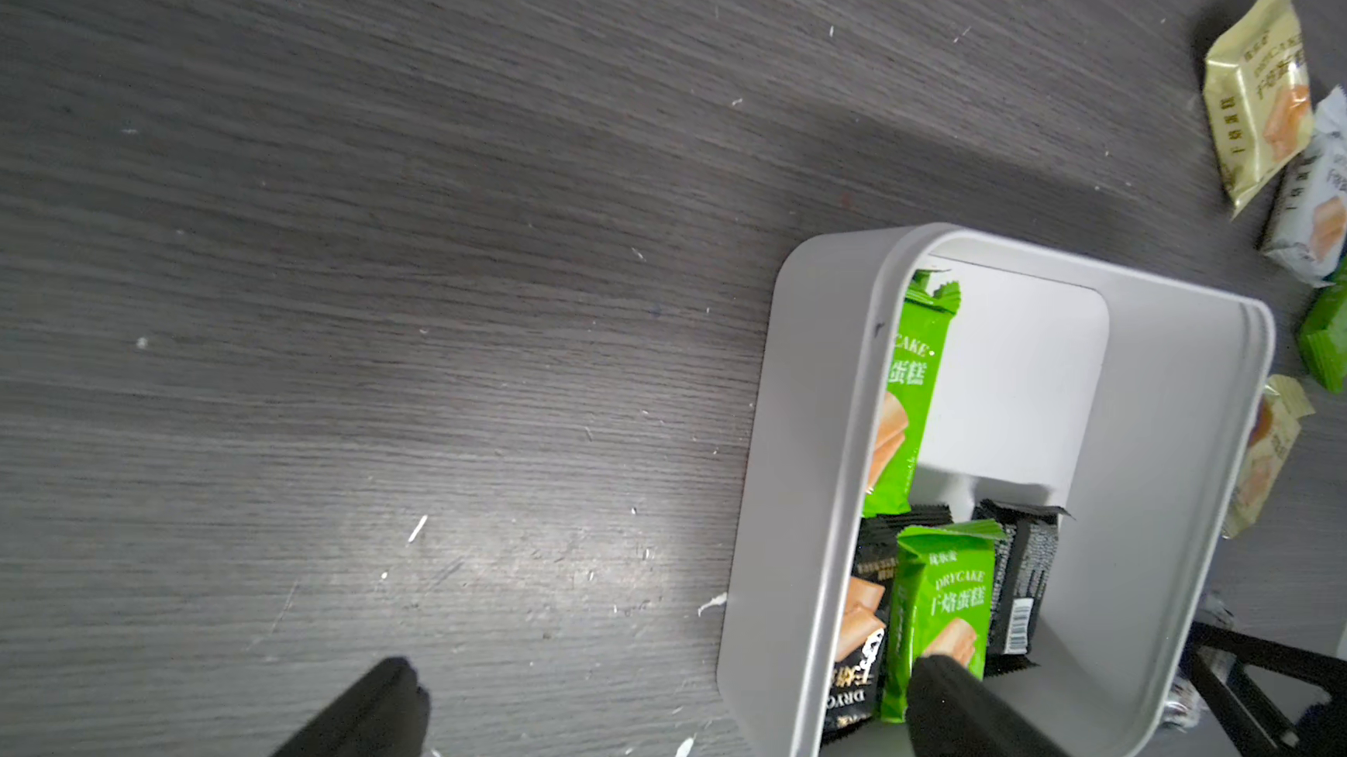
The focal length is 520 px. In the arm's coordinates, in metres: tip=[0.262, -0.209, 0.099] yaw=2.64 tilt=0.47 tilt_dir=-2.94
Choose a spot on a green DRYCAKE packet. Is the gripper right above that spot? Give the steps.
Green DRYCAKE packet: at (944, 571)
Where the gripper would land: (554, 516)
Gap right in the image ≈ 0.132 m
Gap up in the image ≈ -0.024 m
Image right, in the arm's axes = (cos(yaw), sin(yaw)) = (cos(2.64), sin(2.64)) = (-0.877, 0.481)
Image up, in the arm's axes = (-sin(yaw), cos(yaw)) = (-0.481, -0.877)
Move = gap right × image right + gap up × image up = 0.132 × (-0.877, 0.481) + (-0.024) × (-0.481, -0.877) = (-0.104, 0.085) m
Target = tip + move = (0.262, -0.209) + (-0.104, 0.085) = (0.158, -0.124) m
Length of the move = √((-0.104)² + 0.085²) = 0.134 m
Lined up (within 0.02 m)? 0.134 ≥ 0.02, so no
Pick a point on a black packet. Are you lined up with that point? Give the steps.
Black packet: at (1031, 522)
Where the gripper would land: (554, 516)
Gap right in the image ≈ 0.200 m
Gap up in the image ≈ -0.021 m
Image right, in the arm's axes = (cos(yaw), sin(yaw)) = (cos(2.64), sin(2.64)) = (-0.877, 0.481)
Image up, in the arm's axes = (-sin(yaw), cos(yaw)) = (-0.481, -0.877)
Move = gap right × image right + gap up × image up = 0.200 × (-0.877, 0.481) + (-0.021) × (-0.481, -0.877) = (-0.165, 0.115) m
Target = tip + move = (0.262, -0.209) + (-0.165, 0.115) = (0.097, -0.094) m
Length of the move = √((-0.165)² + 0.115²) = 0.201 m
Lined up (within 0.02 m)? 0.201 ≥ 0.02, so no
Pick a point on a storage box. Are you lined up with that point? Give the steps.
Storage box: at (1104, 367)
Where the gripper would land: (554, 516)
Gap right in the image ≈ 0.261 m
Gap up in the image ≈ 0.037 m
Image right, in the arm's axes = (cos(yaw), sin(yaw)) = (cos(2.64), sin(2.64)) = (-0.877, 0.481)
Image up, in the arm's axes = (-sin(yaw), cos(yaw)) = (-0.481, -0.877)
Move = gap right × image right + gap up × image up = 0.261 × (-0.877, 0.481) + 0.037 × (-0.481, -0.877) = (-0.247, 0.093) m
Target = tip + move = (0.262, -0.209) + (-0.247, 0.093) = (0.015, -0.116) m
Length of the move = √((-0.247)² + 0.093²) = 0.264 m
Lined up (within 0.02 m)? 0.264 ≥ 0.02, so no
